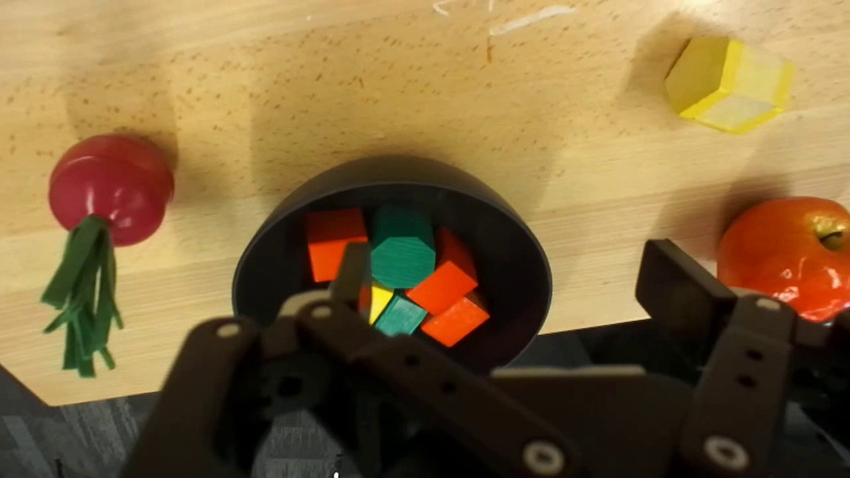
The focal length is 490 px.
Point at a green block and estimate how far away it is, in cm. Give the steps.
Location: (402, 231)
Edge pixels: (402, 207), (402, 288)
Apparent span = 288 − 207 = 81 px
Physical span ≈ 4.6 cm
Depth = focal length × physical span ÷ apparent span = 490 × 4.6 ÷ 81 = 27.8 cm
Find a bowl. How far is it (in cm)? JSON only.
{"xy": [518, 274], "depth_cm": 28.9}
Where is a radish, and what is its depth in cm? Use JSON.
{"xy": [110, 178], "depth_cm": 22.4}
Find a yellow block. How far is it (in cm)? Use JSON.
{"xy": [727, 83], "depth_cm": 22.5}
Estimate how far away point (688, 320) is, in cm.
13.4
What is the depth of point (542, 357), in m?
1.39
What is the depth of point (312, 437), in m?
2.12
